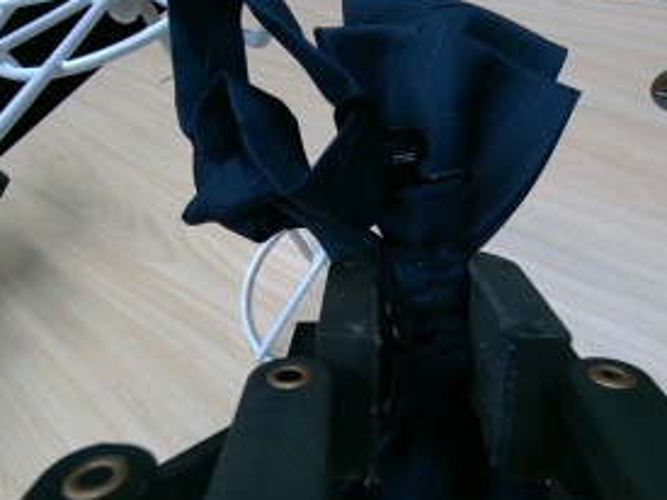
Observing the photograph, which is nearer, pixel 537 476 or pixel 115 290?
pixel 537 476

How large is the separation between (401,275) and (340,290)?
0.015 metres

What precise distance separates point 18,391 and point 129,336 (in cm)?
8.8

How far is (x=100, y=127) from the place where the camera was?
1.745 feet

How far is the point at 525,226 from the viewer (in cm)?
31.0

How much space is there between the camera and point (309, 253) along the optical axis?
1.022ft

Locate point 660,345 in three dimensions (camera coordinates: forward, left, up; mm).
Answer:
(249, -163, -48)

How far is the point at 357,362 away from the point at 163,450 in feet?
0.918

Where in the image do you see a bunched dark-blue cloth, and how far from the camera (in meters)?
(406, 127), 0.093 meters

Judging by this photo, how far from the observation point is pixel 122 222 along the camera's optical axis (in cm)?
43.9

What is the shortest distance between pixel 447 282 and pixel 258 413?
0.148ft

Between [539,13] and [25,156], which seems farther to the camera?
[25,156]

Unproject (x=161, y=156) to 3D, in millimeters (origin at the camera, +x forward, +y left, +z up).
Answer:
(471, 148, 81)

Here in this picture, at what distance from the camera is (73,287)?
0.416 metres

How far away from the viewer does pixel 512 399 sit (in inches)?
2.84

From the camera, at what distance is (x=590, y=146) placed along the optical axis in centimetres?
32.5

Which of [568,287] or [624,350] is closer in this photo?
[624,350]

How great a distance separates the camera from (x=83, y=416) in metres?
0.346
